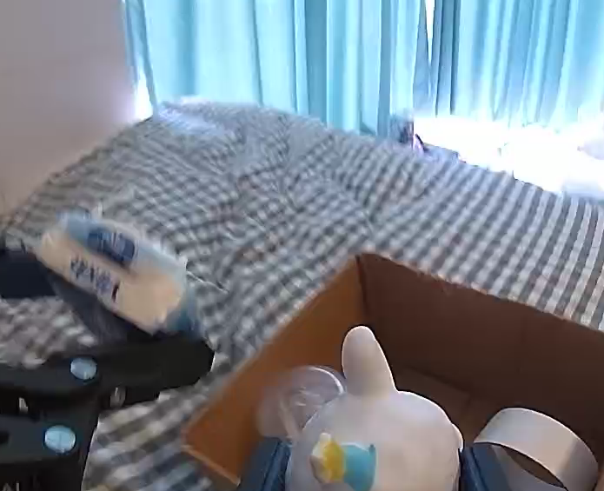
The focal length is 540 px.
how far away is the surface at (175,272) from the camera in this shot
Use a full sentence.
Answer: Relative to the camera, the surface at (175,272) sits at a depth of 149 mm.
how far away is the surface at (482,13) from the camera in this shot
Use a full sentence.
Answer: Relative to the camera, the surface at (482,13) sits at a depth of 2099 mm.
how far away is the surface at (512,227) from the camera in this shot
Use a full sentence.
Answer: Relative to the camera, the surface at (512,227) sits at a depth of 550 mm.
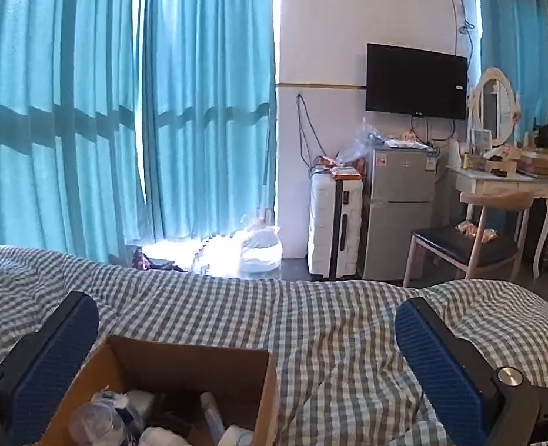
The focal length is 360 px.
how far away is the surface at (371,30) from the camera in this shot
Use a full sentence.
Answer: Relative to the camera, the surface at (371,30) sits at a depth of 2042 mm.
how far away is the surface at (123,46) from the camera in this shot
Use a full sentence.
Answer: Relative to the camera, the surface at (123,46) sits at a depth of 1863 mm.
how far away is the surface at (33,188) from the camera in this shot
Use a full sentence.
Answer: Relative to the camera, the surface at (33,188) sits at a depth of 1191 mm.
